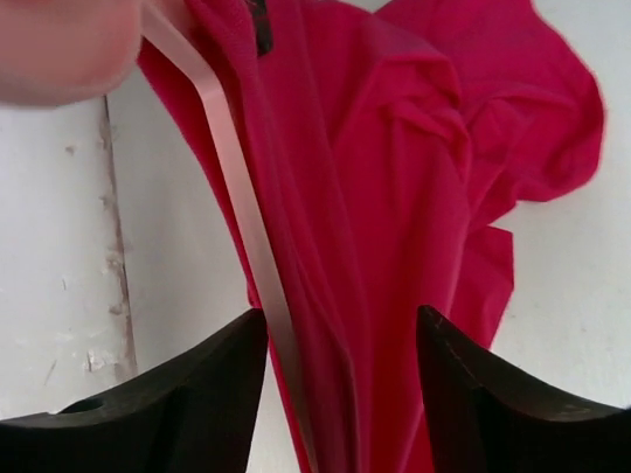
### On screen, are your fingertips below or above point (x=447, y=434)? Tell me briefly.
The fingertips appear above point (x=447, y=434) in the photo.

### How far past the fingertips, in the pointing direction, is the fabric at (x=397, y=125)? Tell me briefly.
6.6 in forward.

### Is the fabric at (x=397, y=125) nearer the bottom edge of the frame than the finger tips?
No.

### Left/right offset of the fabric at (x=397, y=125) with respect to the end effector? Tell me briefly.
1.2 in to the right, approximately.

